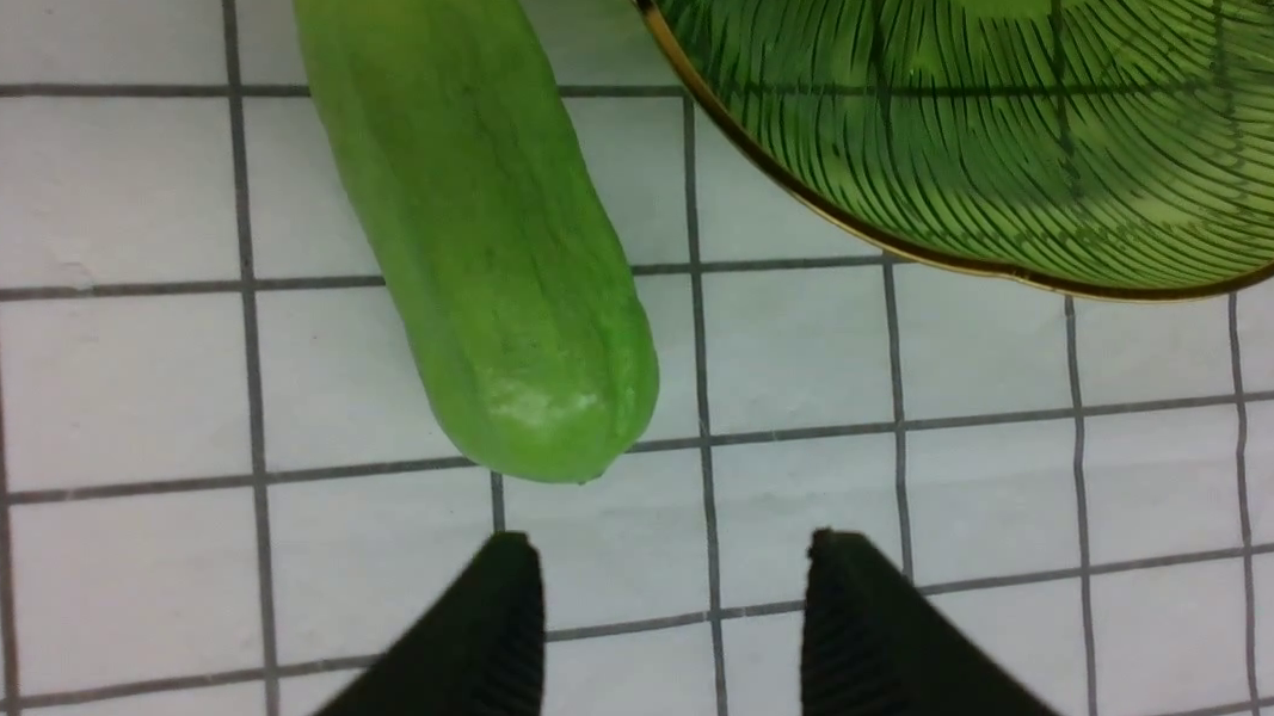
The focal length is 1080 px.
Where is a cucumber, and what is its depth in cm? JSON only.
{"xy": [475, 199], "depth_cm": 18.8}
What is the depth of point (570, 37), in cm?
23.6
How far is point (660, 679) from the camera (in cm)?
24.2
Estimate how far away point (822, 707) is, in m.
0.106
